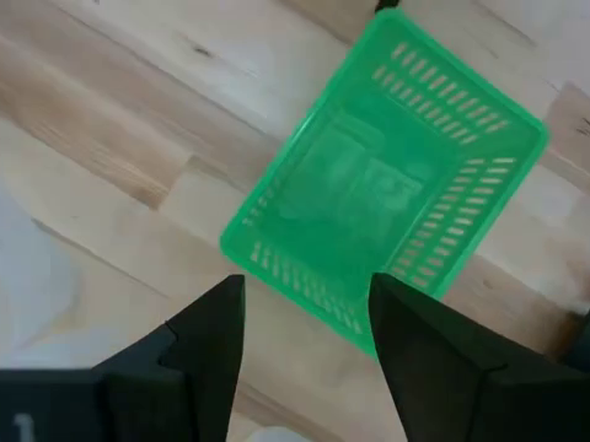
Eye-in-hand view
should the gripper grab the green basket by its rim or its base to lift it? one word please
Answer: rim
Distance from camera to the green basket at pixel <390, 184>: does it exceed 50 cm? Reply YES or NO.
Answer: NO
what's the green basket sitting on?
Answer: the green basket is on a light wood-look surface.
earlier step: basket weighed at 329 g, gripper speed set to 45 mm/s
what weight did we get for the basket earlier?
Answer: the basket weighed 329 g.
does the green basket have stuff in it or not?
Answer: no, it's empty
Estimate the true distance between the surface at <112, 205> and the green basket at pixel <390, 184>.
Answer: about 18.0 cm
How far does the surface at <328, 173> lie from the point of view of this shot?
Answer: about 26.4 cm
